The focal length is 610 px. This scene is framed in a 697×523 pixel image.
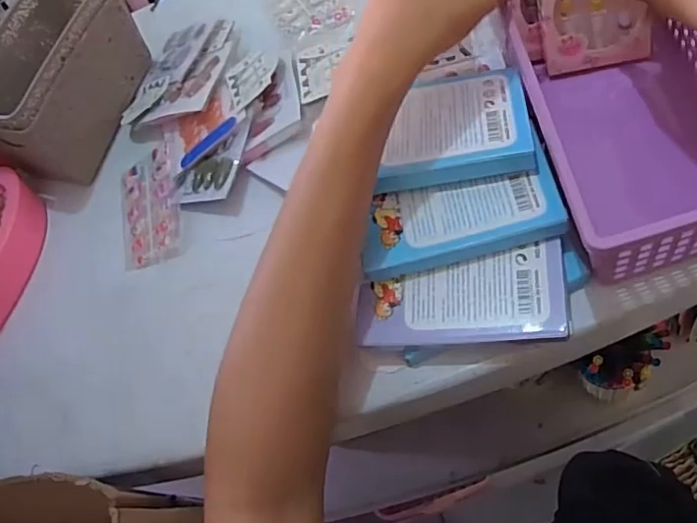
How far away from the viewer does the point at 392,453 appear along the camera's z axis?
0.73m

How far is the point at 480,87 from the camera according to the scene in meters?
0.30

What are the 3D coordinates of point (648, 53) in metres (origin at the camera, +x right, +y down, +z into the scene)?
(0.177, -0.123, 0.314)

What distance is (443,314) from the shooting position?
0.28 metres

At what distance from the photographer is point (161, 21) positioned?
48.1 cm

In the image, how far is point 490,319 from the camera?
0.27 m

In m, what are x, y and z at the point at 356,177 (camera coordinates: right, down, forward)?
(0.003, -0.034, 0.247)

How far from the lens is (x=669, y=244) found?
0.24m

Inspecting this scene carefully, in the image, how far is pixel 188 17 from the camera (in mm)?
468

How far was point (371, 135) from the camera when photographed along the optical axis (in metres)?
0.24

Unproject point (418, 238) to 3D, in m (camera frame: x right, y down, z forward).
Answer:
(0.033, -0.011, 0.282)

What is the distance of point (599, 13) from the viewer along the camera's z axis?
30.0 cm
